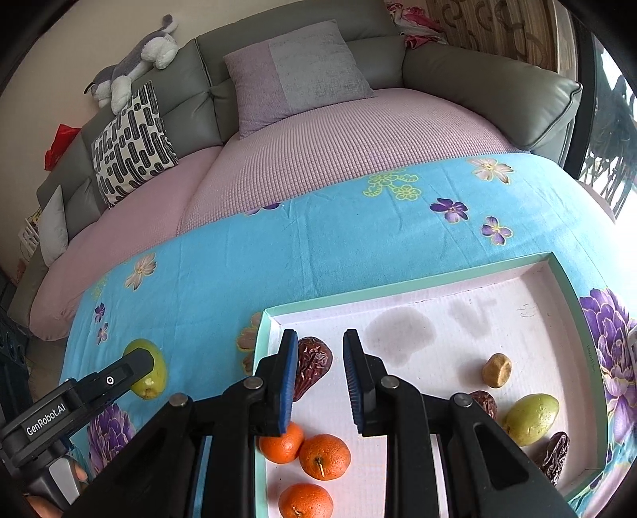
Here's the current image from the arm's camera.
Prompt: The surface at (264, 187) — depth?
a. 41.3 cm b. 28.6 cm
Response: a

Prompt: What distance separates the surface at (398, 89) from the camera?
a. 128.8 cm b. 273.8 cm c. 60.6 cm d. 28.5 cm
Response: c

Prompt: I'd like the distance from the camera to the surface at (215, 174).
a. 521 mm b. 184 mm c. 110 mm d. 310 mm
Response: a

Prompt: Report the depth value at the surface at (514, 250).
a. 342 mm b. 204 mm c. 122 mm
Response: b

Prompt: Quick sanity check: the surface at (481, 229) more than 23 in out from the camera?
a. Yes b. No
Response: b

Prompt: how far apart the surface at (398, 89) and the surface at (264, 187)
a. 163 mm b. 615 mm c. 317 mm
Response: b

